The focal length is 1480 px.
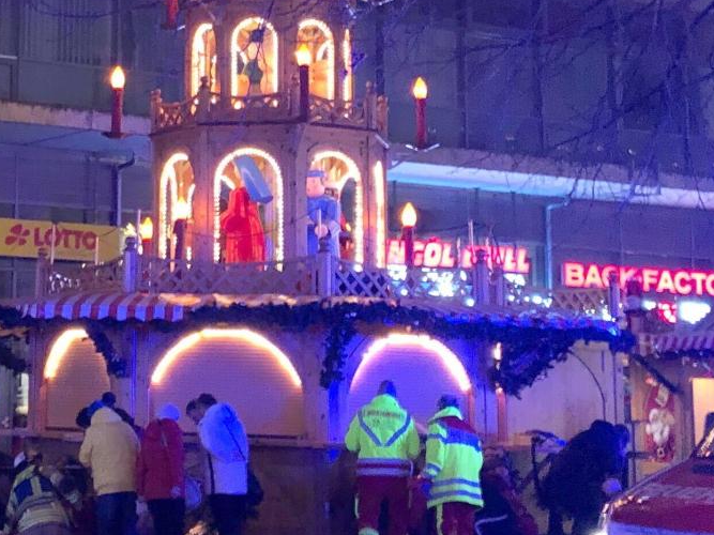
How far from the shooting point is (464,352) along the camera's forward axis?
1776 centimetres

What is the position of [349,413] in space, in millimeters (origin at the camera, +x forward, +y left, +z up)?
(16636, 95, -1637)

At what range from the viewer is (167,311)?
15.9 m

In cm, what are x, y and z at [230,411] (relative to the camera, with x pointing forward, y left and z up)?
(1442, 124, -141)

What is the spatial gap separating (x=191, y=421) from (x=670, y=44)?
825cm

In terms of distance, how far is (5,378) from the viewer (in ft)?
83.3

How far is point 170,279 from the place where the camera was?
16.5 metres

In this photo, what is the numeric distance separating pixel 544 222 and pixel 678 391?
8567 mm

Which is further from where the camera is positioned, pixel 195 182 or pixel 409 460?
pixel 195 182

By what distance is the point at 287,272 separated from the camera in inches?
644

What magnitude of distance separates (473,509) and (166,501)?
2979mm

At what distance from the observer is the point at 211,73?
18.5m

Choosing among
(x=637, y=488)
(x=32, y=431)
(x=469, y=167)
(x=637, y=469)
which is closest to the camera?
(x=637, y=488)

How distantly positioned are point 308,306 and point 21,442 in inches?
192

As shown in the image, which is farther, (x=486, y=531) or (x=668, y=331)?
(x=668, y=331)

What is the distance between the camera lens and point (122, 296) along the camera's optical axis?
54.0ft

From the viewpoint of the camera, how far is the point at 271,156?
18.0 metres

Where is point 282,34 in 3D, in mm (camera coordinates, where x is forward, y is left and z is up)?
(18174, 929, 2843)

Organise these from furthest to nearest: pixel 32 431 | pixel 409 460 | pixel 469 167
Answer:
1. pixel 469 167
2. pixel 32 431
3. pixel 409 460

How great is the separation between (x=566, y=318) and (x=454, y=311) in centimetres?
171

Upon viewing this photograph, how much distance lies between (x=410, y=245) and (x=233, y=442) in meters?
4.95

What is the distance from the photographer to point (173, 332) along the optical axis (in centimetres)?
1663
